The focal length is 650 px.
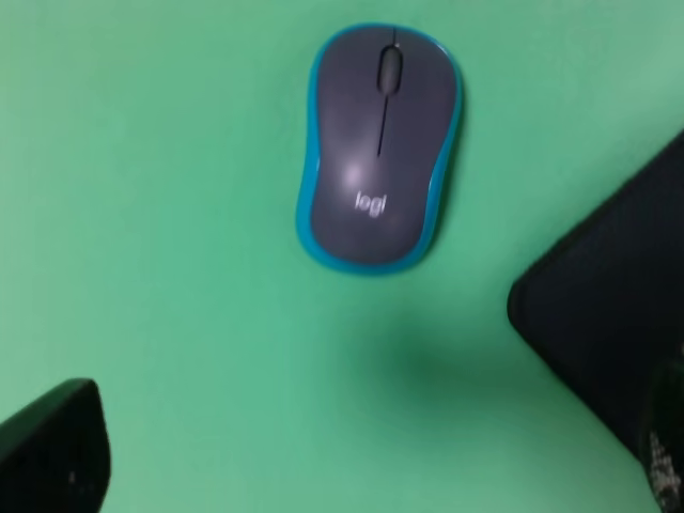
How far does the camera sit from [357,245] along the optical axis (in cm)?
25.0

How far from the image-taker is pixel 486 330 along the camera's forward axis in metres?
0.29

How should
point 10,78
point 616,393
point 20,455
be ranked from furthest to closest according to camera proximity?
point 616,393, point 10,78, point 20,455

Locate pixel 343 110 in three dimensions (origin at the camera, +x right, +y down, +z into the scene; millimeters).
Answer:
(-1, -55, 240)

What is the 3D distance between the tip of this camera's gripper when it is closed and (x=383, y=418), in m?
0.18

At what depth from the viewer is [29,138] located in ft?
0.89

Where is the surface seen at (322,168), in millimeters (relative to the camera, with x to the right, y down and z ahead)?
(-10, -35, 244)

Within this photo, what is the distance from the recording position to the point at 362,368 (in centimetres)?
29.4

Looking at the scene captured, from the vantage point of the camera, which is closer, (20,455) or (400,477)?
(20,455)

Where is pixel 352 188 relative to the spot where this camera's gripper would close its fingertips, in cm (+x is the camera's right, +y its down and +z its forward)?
(-0.2, -5.7, 11.7)

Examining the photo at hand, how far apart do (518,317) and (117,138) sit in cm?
18.9

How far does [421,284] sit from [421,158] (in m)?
0.07

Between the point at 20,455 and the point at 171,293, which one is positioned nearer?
the point at 20,455

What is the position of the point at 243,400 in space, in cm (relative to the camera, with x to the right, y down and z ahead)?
(-4.7, 6.4, 29.4)

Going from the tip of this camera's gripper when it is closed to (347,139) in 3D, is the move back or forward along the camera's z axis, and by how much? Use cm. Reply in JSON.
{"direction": "forward", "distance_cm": 11.6}

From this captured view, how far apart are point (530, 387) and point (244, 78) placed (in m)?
0.19

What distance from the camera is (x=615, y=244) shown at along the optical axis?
28.5 centimetres

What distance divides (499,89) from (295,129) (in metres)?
0.09

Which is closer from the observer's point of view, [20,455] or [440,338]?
[20,455]

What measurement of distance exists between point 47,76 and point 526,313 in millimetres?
226

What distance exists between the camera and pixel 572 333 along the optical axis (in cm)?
29.0

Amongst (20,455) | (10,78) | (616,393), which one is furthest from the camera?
(616,393)

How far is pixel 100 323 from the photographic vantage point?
0.29m

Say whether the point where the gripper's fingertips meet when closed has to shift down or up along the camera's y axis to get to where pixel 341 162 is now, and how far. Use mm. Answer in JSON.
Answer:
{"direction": "up", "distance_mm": 66}

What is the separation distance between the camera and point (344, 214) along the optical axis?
24.4cm

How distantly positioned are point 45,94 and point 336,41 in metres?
0.12

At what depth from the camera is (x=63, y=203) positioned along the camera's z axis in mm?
277
